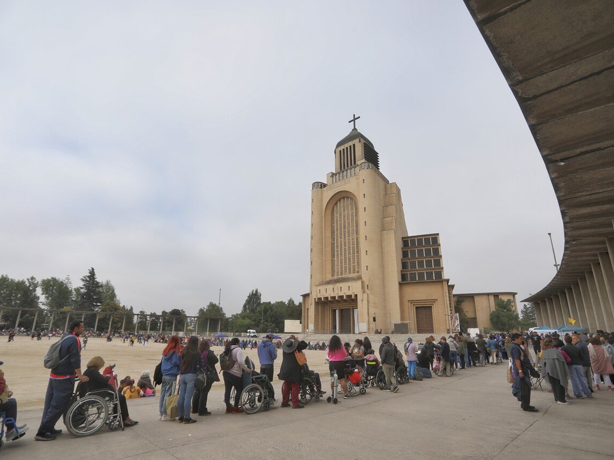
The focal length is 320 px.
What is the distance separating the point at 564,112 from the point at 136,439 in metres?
9.65

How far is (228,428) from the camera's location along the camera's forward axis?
543 centimetres

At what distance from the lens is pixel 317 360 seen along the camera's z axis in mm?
21289

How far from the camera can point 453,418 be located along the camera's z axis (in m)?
6.10

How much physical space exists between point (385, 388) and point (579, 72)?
29.2ft

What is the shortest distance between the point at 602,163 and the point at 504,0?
6.71 m

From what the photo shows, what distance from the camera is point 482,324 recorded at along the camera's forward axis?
231 ft

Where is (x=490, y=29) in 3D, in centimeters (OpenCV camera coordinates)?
(279, -303, 486)

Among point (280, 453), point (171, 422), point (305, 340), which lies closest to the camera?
point (280, 453)

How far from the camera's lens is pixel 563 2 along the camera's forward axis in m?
4.45

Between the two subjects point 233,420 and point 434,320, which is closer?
point 233,420

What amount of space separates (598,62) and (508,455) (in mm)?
6265

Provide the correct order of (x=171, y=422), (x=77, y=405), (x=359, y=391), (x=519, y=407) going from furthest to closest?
(x=359, y=391) → (x=519, y=407) → (x=171, y=422) → (x=77, y=405)

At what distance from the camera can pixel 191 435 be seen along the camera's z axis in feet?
16.4

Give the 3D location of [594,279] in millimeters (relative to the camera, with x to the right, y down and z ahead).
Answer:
(20052, 3483, 22312)

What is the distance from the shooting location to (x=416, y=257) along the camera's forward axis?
5588cm

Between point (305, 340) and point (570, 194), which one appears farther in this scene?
point (305, 340)

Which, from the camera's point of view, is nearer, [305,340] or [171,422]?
[171,422]

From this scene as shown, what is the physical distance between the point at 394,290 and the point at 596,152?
44.1 meters

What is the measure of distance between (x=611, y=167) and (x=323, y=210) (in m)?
51.0

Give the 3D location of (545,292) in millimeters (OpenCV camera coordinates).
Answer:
(27650, 7303, 37200)

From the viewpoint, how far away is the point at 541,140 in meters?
7.41

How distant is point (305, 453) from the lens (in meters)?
4.22
